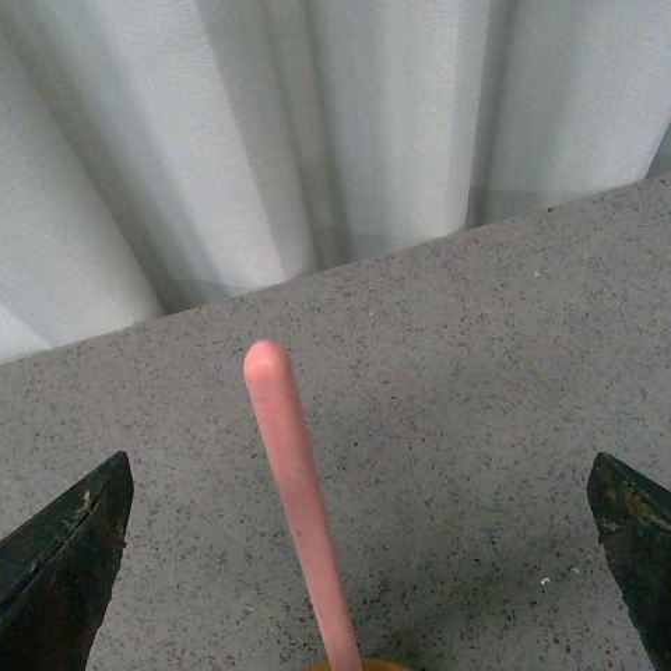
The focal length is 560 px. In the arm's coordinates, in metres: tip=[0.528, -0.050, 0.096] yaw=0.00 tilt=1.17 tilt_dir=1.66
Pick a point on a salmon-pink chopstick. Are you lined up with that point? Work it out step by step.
Salmon-pink chopstick: pixel (299, 505)
Going straight down, the gripper lands at: (403, 636)
Gap right in the image ≈ -0.009 m
Gap up in the image ≈ -0.006 m (measured parallel to the ground, though from here the point appears above the landing spot)
Image right, in the arm's axes = (cos(yaw), sin(yaw)) = (cos(0.00), sin(0.00)) = (1.000, 0.000)
Image up, in the arm's axes = (-sin(yaw), cos(yaw)) = (0.000, 1.000)
Move = gap right × image right + gap up × image up = -0.009 × (1.000, 0.000) + (-0.006) × (0.000, 1.000) = (-0.009, -0.006) m
Goal = tip + move = (0.528, -0.050) + (-0.009, -0.006) = (0.519, -0.056) m
Length of the move = √((-0.009)² + (-0.006)²) = 0.011 m
Lined up (within 0.02 m)? 0.011 < 0.02, so yes
